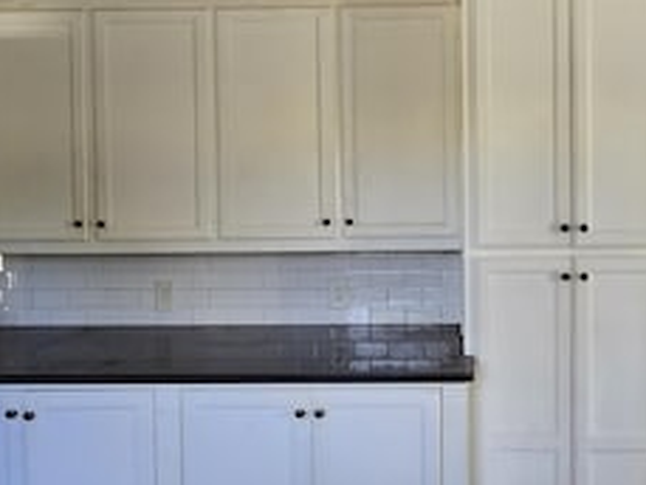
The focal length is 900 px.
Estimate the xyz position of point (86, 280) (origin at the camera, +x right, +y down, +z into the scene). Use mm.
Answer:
(-869, 141, 3533)

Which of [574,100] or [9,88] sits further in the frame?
[9,88]

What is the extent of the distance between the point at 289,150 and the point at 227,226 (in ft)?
1.10

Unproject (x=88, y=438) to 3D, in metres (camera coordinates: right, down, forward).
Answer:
(-0.66, 0.56, 2.71)

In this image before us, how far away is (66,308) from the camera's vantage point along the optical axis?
11.6ft

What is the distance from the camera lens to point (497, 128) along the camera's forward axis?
264 cm

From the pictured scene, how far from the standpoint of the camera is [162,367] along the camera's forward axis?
276 centimetres

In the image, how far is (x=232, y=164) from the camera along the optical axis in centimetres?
314

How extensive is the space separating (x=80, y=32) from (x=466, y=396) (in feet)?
5.88

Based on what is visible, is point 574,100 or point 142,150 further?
point 142,150

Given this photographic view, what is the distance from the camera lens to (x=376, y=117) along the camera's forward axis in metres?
3.06

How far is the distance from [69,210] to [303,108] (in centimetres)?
87

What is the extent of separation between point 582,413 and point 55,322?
2.00 m

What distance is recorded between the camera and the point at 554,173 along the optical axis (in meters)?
2.62

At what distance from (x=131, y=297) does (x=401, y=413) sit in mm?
1348

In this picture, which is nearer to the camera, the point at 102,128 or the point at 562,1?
the point at 562,1

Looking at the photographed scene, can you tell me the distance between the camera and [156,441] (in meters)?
2.68

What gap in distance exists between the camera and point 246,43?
10.2ft

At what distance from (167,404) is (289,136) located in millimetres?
988

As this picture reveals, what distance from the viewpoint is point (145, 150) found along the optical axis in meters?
3.18

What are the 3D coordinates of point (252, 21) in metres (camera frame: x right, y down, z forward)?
(-0.23, -0.75, 3.11)
